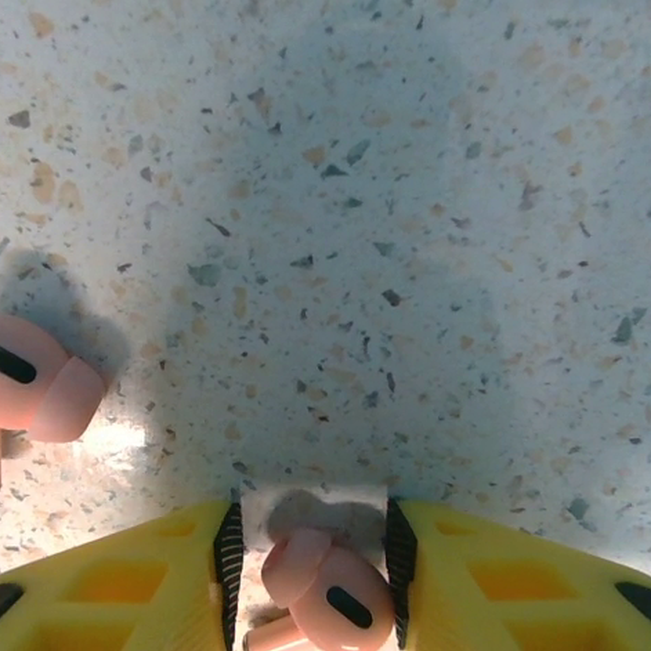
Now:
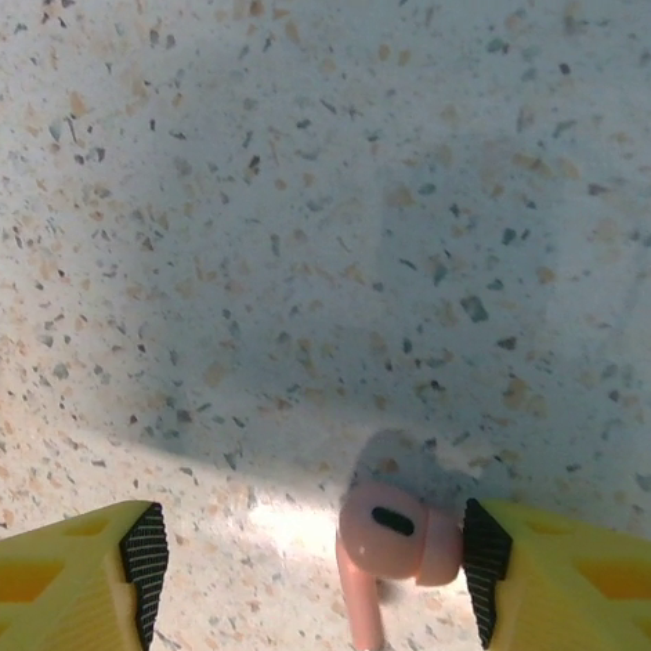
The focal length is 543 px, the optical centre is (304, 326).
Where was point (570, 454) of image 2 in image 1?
[117, 250]
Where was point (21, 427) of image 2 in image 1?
out of view
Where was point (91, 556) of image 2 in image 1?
on the gripper
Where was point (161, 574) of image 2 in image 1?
on the gripper
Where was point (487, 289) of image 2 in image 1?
out of view
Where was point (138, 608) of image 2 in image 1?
on the gripper
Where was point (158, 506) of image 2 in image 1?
on the gripper
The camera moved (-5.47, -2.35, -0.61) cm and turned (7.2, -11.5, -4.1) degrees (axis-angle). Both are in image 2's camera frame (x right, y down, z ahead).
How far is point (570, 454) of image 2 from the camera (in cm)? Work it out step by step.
In image 1: (117, 250)
Lens distortion: small
Corrected for the turn = (117, 250) rotated by (-7.2, 11.5, 4.1) degrees = (237, 312)
Disparity in x = 237 - 570 = -333 px
Pixels from centre = 237 - 304 = -67 px
Depth = (focal length * move right - pixels from centre * move ahead) / disparity = (543 * (-5.47) - (-67) * (-0.61)) / (-333) = (-2970.21 - 40.87) / (-333) = -3011.08 / (-333) = 9.0 cm
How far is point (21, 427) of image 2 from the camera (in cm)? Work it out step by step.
In image 1: out of view, so can't triangulate
Depth by eye: about 11.9 cm
